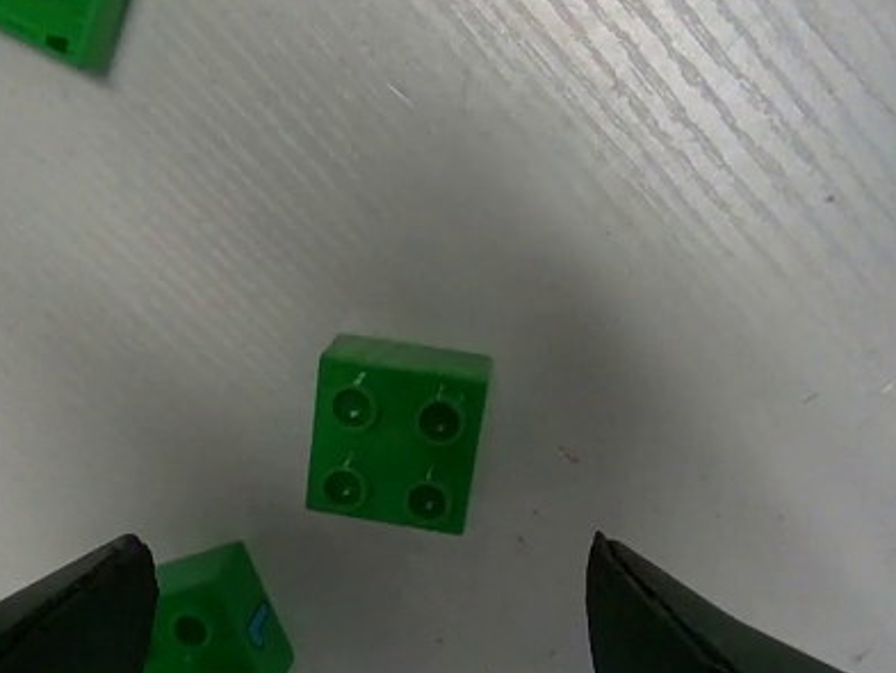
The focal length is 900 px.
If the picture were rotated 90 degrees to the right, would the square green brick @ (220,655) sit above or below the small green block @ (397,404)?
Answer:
Above
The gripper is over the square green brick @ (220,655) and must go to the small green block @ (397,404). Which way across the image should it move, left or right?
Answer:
Right
